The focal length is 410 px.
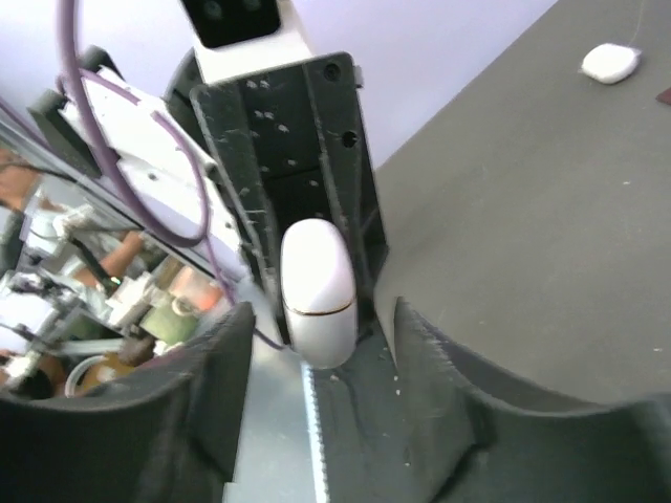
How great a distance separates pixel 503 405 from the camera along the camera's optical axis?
2.48 inches

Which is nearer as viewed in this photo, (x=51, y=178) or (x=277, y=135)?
(x=277, y=135)

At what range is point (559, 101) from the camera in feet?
1.68

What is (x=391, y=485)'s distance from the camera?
36.1cm

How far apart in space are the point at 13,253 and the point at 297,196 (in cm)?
64.0

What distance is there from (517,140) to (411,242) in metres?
0.19

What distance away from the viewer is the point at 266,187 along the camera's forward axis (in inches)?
8.05

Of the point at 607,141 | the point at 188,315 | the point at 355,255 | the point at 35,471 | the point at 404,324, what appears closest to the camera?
the point at 35,471

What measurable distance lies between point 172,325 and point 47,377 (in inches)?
90.11

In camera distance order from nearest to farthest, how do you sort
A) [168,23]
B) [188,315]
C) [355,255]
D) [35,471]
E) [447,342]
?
[35,471] → [447,342] → [355,255] → [168,23] → [188,315]

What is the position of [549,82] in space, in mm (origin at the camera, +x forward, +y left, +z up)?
(550, -290, 234)

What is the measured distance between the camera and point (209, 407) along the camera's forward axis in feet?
0.30

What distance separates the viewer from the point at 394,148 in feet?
2.64

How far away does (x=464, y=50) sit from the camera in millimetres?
726

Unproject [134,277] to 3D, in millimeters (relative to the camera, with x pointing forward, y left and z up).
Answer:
(1446, 710, -79)

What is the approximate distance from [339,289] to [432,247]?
41.3 cm

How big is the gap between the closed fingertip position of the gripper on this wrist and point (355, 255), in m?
0.03

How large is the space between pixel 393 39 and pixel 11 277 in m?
0.73

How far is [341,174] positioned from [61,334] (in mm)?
3212

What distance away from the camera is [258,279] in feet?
0.70

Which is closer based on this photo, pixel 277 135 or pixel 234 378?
pixel 234 378

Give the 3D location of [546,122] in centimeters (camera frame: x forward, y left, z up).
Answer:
(50.5, -26.2, 16.5)

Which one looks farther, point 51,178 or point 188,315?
point 188,315

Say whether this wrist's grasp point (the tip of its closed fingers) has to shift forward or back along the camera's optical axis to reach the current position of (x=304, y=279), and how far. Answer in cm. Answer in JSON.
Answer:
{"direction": "back", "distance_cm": 2.5}

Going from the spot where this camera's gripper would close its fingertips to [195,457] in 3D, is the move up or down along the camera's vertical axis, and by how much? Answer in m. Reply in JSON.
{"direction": "down", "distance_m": 0.021}

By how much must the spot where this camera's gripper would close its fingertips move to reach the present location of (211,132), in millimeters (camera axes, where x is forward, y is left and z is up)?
(32, 51, 74)

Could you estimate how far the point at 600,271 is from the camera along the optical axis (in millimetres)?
345
